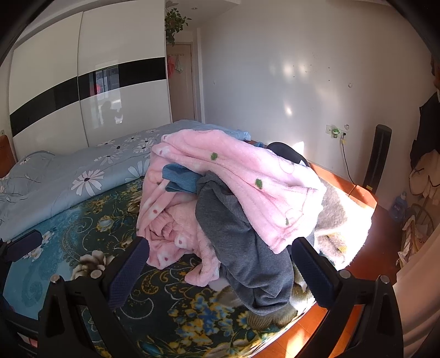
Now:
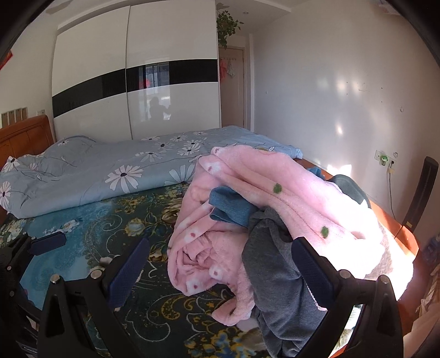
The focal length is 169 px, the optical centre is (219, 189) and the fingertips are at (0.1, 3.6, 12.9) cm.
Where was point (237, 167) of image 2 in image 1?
[182, 146]
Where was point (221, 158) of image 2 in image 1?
[169, 142]
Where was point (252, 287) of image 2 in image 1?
[211, 243]
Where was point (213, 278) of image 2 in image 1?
[180, 248]
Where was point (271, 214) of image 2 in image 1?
[212, 176]
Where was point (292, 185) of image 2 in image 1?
[227, 152]
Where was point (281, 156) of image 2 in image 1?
[216, 132]
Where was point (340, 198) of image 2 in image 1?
[273, 158]
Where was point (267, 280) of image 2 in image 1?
[219, 230]
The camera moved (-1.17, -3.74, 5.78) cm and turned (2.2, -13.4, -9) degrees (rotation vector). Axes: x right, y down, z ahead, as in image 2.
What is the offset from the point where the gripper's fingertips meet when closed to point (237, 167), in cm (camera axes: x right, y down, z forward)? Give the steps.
Match in image 1: (182, 146)
Lens distortion: too large to triangulate
Estimated depth ≈ 24.2 cm
Right of the camera = (x − centre x) × depth / focal length = (237 − 219) × 24.2 / 169 = 2.6 cm
Down from the camera = (y − centre y) × depth / focal length = (167 − 189) × 24.2 / 169 = -3.2 cm
Offset = (right, down, depth) − fingertips = (2.6, -3.2, 24.2) − (0.1, 3.6, 12.9) = (2.5, -6.8, 11.3) cm
Would closing now pinch that exact spot? no
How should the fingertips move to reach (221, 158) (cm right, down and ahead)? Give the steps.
Match in image 1: (169, 142)
Lens distortion: too large to triangulate
Estimated depth ≈ 26.7 cm
Right of the camera = (x − centre x) × depth / focal length = (221 − 219) × 26.7 / 169 = 0.3 cm
Down from the camera = (y − centre y) × depth / focal length = (158 − 189) × 26.7 / 169 = -4.9 cm
Offset = (right, down, depth) − fingertips = (0.3, -4.9, 26.7) − (0.1, 3.6, 12.9) = (0.2, -8.5, 13.8) cm
Would closing now pinch that exact spot? no
